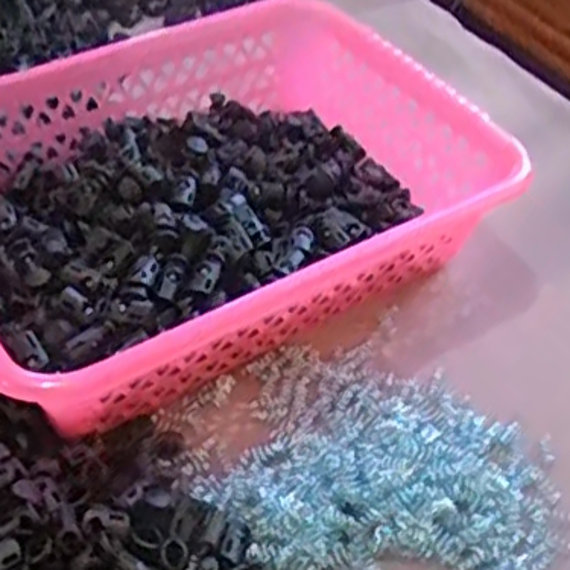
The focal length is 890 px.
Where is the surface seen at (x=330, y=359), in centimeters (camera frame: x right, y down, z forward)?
(2.4, 4.0, 46.7)

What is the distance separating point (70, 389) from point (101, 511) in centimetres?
5.3

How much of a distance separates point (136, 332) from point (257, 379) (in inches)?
3.04

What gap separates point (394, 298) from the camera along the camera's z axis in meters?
0.500

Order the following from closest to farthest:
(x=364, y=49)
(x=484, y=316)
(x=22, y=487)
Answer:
(x=22, y=487)
(x=484, y=316)
(x=364, y=49)

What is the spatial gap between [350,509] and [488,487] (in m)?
0.070

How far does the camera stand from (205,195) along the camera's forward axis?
49.5 centimetres

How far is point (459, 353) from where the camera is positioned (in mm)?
484

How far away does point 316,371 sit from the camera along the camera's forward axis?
1.507 feet

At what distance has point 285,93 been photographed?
602 millimetres

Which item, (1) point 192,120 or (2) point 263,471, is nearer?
(2) point 263,471

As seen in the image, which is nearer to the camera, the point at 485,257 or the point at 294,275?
the point at 294,275

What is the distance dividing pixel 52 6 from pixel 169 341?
0.393 meters

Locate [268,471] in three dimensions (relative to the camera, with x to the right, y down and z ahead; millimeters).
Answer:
(-8, 86, 404)

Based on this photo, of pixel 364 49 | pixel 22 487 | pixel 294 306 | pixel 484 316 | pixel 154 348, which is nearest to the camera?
pixel 22 487

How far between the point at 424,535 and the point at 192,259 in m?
0.174

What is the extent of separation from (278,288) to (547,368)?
0.527 ft

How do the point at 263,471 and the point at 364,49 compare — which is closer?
the point at 263,471

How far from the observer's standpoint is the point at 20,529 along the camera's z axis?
1.159 ft

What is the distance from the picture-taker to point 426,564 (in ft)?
1.250

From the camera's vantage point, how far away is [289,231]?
1.568 feet

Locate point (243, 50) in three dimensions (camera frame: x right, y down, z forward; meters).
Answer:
(-0.026, -0.147, 0.582)

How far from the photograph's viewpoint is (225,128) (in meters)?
0.553
